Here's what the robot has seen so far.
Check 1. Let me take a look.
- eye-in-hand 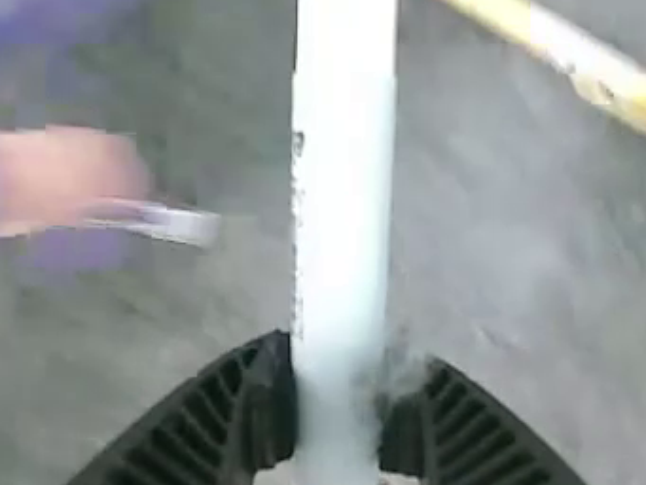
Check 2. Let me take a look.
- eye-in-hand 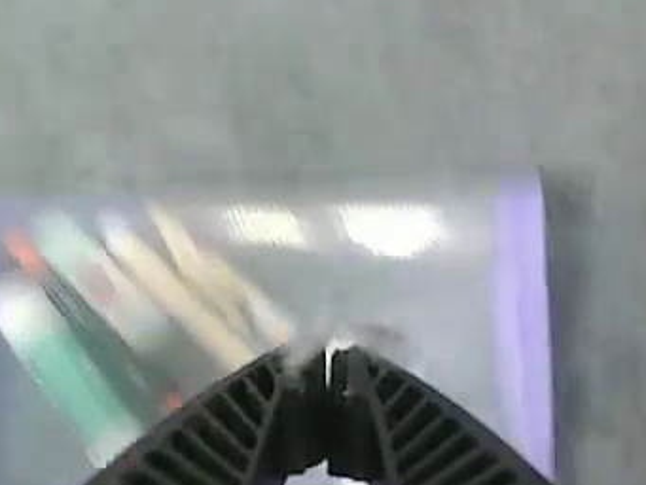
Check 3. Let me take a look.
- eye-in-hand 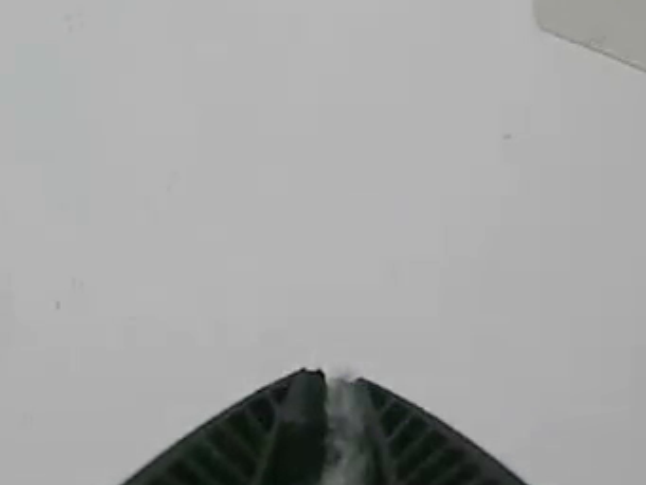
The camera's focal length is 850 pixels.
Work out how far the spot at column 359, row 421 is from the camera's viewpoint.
I'd say 0.117 meters.

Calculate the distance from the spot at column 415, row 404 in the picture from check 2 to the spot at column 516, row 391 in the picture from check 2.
roughly 0.185 meters

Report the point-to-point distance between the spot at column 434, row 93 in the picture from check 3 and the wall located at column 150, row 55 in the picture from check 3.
My estimate is 0.106 meters.

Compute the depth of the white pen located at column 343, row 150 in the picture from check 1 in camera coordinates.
That's 0.120 meters.

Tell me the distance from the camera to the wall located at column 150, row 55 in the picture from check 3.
0.322 meters.

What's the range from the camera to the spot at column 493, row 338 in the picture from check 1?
0.264 meters.

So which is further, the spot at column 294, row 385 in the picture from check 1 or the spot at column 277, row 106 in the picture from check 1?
The spot at column 277, row 106 in the picture from check 1 is more distant.

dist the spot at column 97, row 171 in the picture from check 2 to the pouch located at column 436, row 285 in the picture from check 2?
approx 0.149 meters

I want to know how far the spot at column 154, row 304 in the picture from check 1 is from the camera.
I'd estimate 0.271 meters.

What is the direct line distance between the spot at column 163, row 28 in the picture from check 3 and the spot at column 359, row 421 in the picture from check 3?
About 0.235 meters apart.

